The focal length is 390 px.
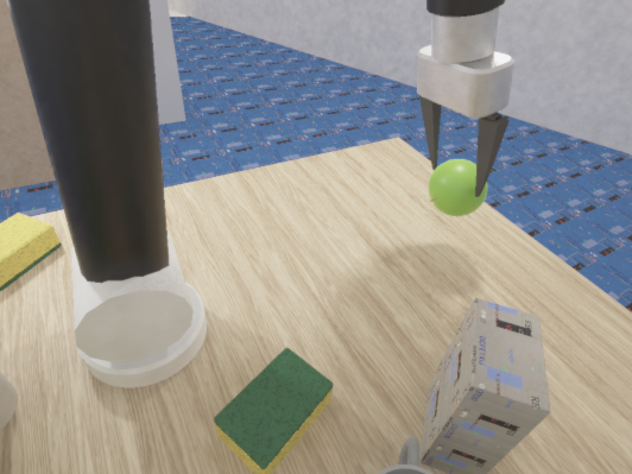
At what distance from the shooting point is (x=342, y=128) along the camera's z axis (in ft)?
8.117

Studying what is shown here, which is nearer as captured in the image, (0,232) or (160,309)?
(160,309)

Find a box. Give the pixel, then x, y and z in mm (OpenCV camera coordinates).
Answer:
[485, 391], at (126, 115, 290)

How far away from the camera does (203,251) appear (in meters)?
0.597

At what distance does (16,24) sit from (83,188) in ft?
0.359

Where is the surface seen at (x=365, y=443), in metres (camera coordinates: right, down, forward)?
(0.052, 0.214, 0.410)

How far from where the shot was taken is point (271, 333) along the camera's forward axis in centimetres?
50.0

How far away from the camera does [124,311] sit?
0.368m

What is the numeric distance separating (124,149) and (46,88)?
0.184ft

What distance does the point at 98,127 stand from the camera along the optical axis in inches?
10.70

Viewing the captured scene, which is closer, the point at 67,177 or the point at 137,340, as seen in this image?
the point at 67,177

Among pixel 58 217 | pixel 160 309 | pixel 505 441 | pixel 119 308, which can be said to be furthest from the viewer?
pixel 58 217

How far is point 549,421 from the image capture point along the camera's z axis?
1.439 feet

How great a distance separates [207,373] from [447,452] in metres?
0.265

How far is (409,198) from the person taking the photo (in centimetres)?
73.5

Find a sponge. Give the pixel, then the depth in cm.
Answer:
[273,412], 38.7 cm

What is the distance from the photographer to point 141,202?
1.075 ft

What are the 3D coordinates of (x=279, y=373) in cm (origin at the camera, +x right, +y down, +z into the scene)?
(-3.8, 14.3, 41.8)

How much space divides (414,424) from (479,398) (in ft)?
0.501
